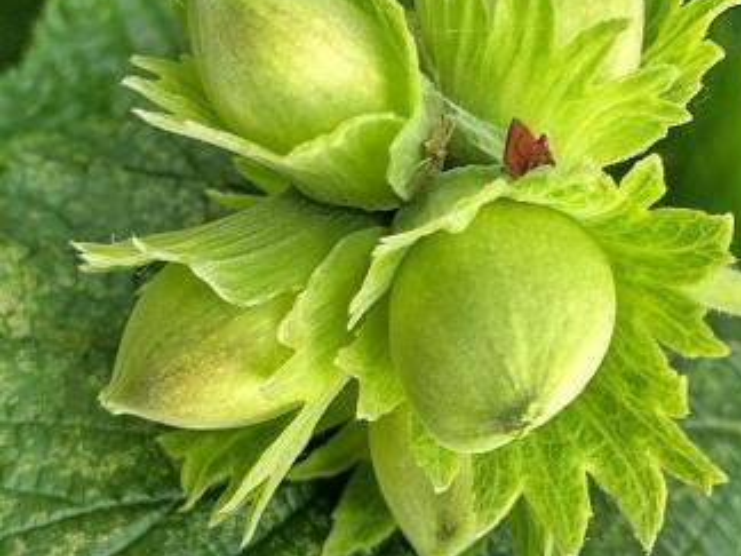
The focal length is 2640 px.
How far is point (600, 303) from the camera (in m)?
0.184
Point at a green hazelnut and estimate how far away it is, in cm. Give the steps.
Position in the image: (499, 323)
Edges: (431, 433), (568, 218)
Apparent span = √((568 − 431)² + (433 − 218)²) = 255 px
Actual span ≈ 1.8 cm
Depth = focal length × actual span / apparent span = 2640 × 1.8 / 255 = 18.6 cm
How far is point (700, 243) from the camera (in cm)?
18.7
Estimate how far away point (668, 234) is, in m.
0.188
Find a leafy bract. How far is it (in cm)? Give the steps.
Position in the image: (627, 371)
Edges: (572, 179), (577, 550)
Apparent span = √((577 − 572)² + (550 − 179)²) = 371 px
Actual span ≈ 2.7 cm
Depth = focal length × actual span / apparent span = 2640 × 2.7 / 371 = 19.2 cm
